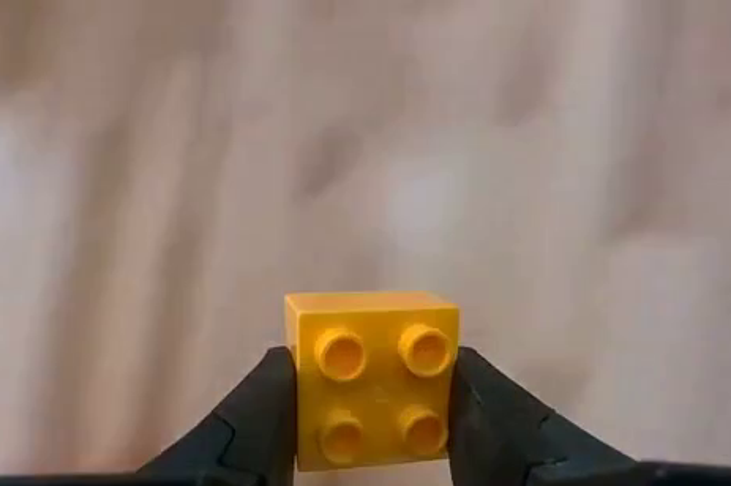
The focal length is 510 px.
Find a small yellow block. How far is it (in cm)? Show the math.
Location: (374, 379)
Endpoints: (297, 382), (450, 378)
Size in the image = √((450 - 297)² + (382 - 378)²) = 153 px
Actual size ≈ 2.8 cm
Depth = focal length × actual size / size in the image = 510 × 2.8 / 153 = 9.3 cm
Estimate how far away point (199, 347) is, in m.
0.28
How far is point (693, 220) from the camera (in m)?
0.26
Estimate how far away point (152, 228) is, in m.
0.30
